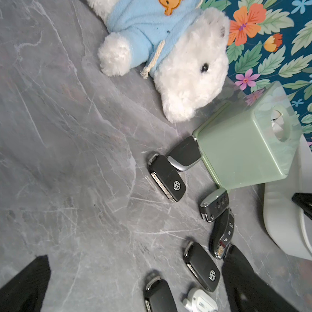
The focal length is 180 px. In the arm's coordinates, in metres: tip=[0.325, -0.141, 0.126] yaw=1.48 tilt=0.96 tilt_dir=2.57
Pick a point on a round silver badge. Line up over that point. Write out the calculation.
Round silver badge: at (212, 275)
Going straight down, the gripper lands at: (79, 248)
Gap right in the image ≈ 0.180 m
Gap up in the image ≈ -0.041 m
Image right, in the arm's axes = (cos(yaw), sin(yaw)) = (cos(1.48), sin(1.48)) = (0.091, 0.996)
Image up, in the arm's axes = (-sin(yaw), cos(yaw)) = (-0.996, 0.091)
Move = gap right * image right + gap up * image up = 0.180 * (0.091, 0.996) + (-0.041) * (-0.996, 0.091) = (0.057, 0.176) m
Goal = tip + move = (0.325, -0.141) + (0.057, 0.176) = (0.382, 0.035) m
Length of the move = sqrt(0.057^2 + 0.176^2) = 0.185 m
Lined up before the move (within 0.02 m)? 0.185 >= 0.02, so no
